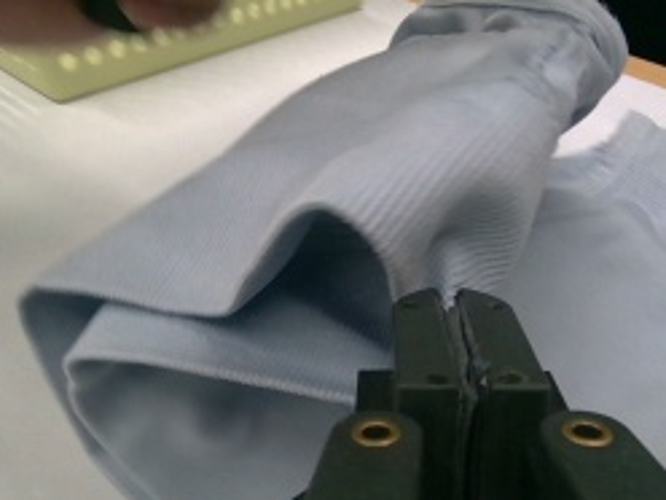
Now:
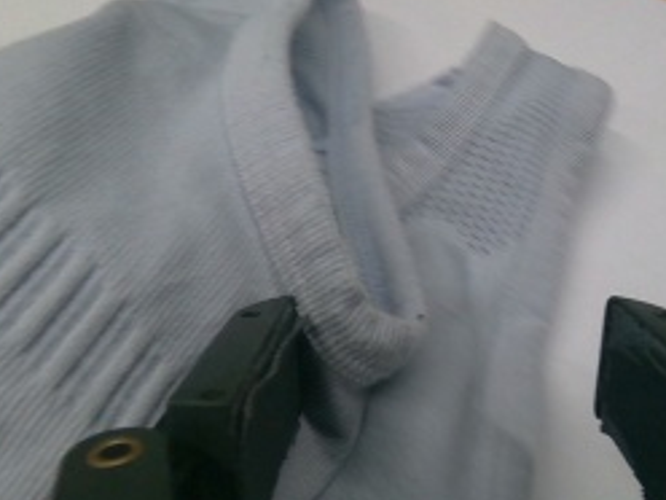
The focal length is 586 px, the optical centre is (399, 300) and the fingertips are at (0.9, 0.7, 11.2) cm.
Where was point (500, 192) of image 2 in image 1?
[655, 189]
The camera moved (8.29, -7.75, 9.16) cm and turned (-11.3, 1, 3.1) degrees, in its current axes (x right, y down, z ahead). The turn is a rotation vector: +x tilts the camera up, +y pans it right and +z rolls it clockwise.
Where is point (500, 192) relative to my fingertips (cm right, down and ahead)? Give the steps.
Same point in image 1: (655, 189)
Lens distortion: small
Without the rotation = (655, 189) rotated by (11.3, -1, -3.1) degrees = (648, 50)
Parallax in x = 648 - 500 = 148 px
Pixels from centre = 648 - 399 = 249 px
Depth = (focal length · move right - pixels from centre · move ahead) / parallax = (586 · 8.29 - 249 · 9.16) / 148 = (4857.94 - 2280.84) / 148 = 2577.1 / 148 = 17.4 cm
Right of the camera = (x - centre x) · depth / focal length = (500 - 399) · 17.4 / 586 = 3.0 cm
Down from the camera = (y - centre y) · depth / focal length = (192 - 300) · 17.4 / 586 = -3.2 cm
Offset = (right, down, depth) - fingertips = (3.0, -3.2, 17.4) - (0.9, 0.7, 11.2) = (2.1, -3.9, 6.2) cm
If I closed now, would that point be between the fingertips? no
